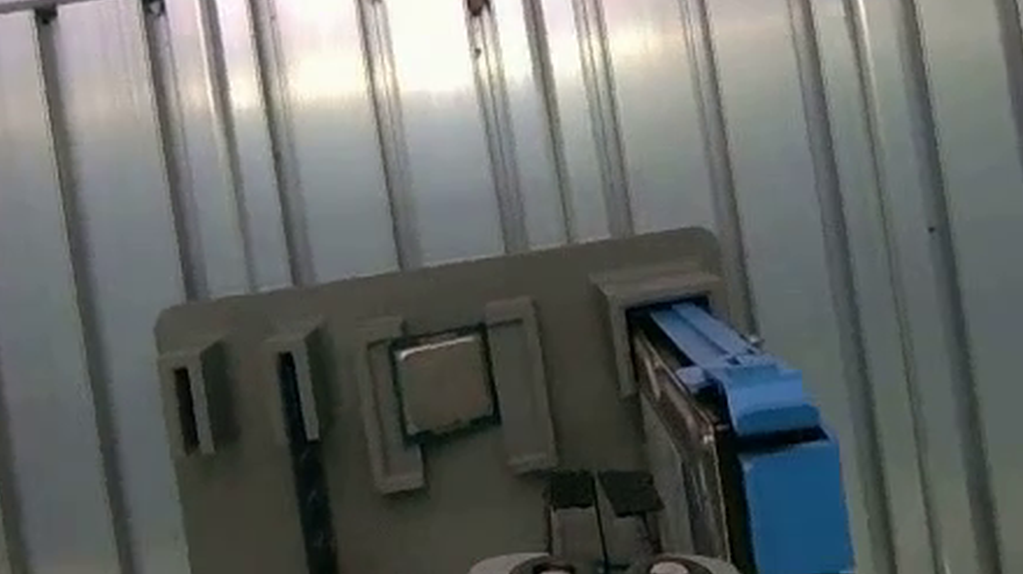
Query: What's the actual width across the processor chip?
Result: 3.3 centimeters
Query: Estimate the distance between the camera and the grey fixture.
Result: 33.2 centimeters
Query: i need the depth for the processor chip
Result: 32.5 centimeters
